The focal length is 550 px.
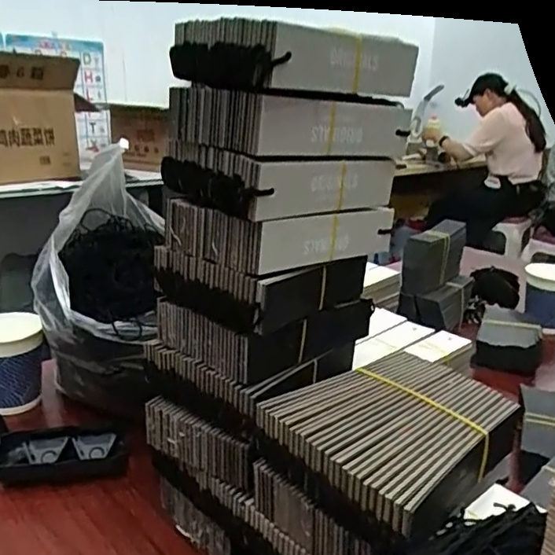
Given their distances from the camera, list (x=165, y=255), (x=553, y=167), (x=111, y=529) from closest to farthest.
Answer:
(x=165, y=255)
(x=111, y=529)
(x=553, y=167)

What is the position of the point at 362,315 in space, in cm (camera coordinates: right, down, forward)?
(6.6, 2.9, 42.8)

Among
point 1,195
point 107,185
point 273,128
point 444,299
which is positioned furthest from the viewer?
point 1,195

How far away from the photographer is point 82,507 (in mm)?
444

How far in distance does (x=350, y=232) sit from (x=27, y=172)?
171.3 centimetres

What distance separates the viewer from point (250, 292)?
0.334m

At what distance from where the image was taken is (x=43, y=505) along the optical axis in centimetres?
44.3

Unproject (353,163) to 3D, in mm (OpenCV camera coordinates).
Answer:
(49, -74, 360)

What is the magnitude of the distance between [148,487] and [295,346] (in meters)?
0.199

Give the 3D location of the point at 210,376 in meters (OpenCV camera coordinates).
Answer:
(-0.044, 0.065, 0.365)

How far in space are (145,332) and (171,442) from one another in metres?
0.117

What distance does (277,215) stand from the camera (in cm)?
32.7

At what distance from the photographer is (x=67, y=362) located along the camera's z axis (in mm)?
537

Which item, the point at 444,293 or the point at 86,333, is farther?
the point at 444,293

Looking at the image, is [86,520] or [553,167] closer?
[86,520]

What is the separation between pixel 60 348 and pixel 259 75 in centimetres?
34.7

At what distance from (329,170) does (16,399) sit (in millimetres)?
422

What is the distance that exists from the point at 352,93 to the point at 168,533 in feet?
1.129

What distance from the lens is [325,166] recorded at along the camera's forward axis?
1.132ft

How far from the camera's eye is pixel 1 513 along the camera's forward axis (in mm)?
431

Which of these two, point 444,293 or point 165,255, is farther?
point 444,293

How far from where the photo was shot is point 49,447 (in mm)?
483

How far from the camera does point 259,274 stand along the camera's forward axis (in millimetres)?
329
